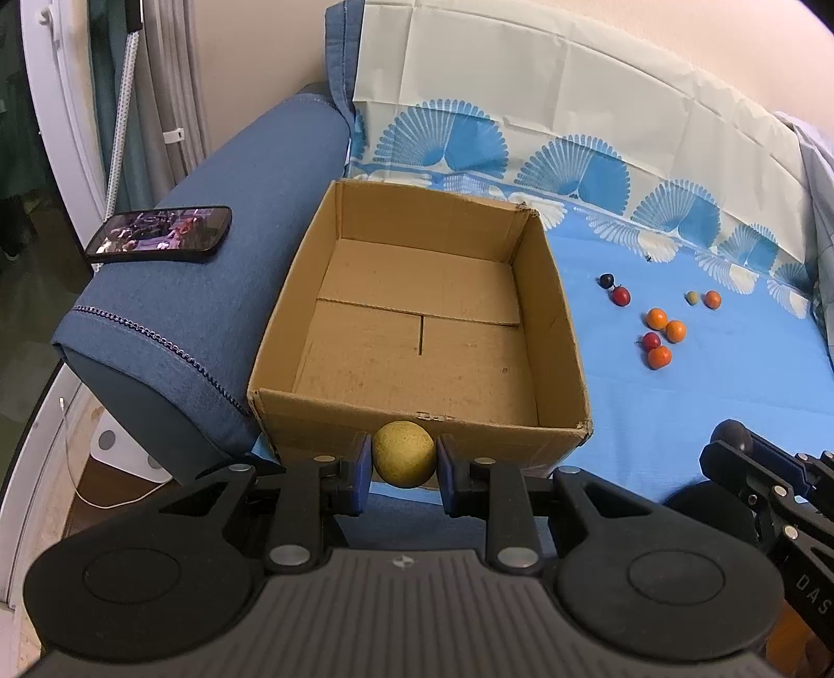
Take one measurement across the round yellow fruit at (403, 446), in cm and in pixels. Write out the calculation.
Real size ≈ 2.5 cm
Edges: (403, 420), (405, 488)
Apparent size = √((405 − 403)² + (488 − 420)²) = 68 px
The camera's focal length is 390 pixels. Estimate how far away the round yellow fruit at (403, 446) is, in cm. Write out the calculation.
Depth = focal length × real size ÷ apparent size = 390 × 2.5 ÷ 68 = 14.3 cm
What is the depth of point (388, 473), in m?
0.14
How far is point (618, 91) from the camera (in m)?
0.57
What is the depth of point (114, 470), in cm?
71.1
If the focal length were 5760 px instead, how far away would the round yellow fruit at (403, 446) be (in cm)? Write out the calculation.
Depth = focal length × real size ÷ apparent size = 5760 × 2.5 ÷ 68 = 211.8 cm
